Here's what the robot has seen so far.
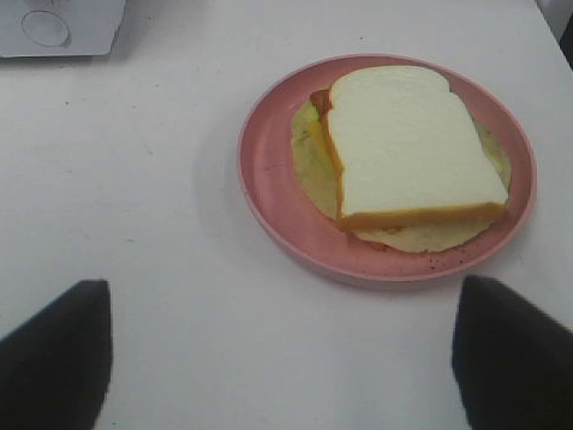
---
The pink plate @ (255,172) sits 17.3in from the camera.
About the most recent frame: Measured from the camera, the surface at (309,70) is 18.7in away.
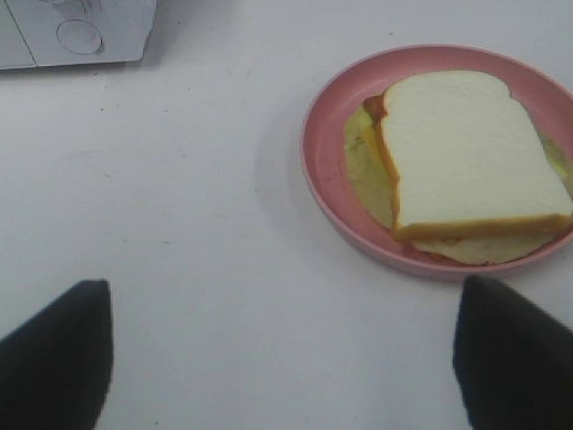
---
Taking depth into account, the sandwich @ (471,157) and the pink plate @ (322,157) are 4.2in apart.
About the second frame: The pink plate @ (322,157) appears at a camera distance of 17.4in.
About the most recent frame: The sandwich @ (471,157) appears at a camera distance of 15.3in.
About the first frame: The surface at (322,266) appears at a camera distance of 14.7in.
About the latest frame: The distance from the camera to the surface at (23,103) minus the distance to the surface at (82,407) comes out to 16.0in.
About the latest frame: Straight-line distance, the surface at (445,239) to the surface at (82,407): 12.1in.
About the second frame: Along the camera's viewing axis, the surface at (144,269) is 16.1in out.
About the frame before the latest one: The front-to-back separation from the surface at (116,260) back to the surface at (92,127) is 2.8in.
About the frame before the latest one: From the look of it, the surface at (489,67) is 20.5in from the camera.
